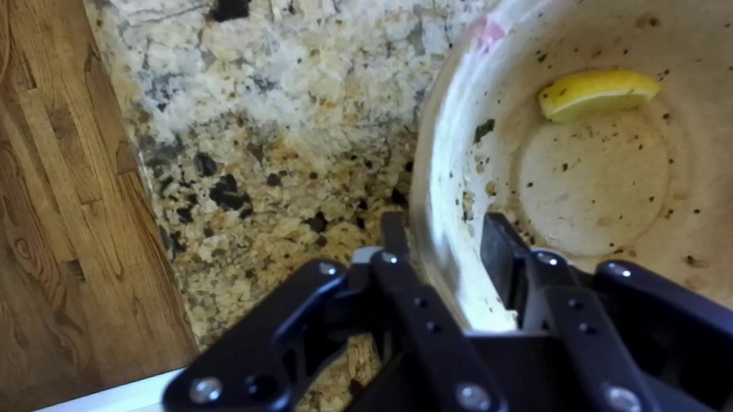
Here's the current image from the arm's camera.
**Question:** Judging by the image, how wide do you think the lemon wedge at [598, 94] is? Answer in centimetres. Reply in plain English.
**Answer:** It's about 2.2 centimetres across.

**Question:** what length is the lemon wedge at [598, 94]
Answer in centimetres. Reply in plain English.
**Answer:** Roughly 5.6 centimetres.

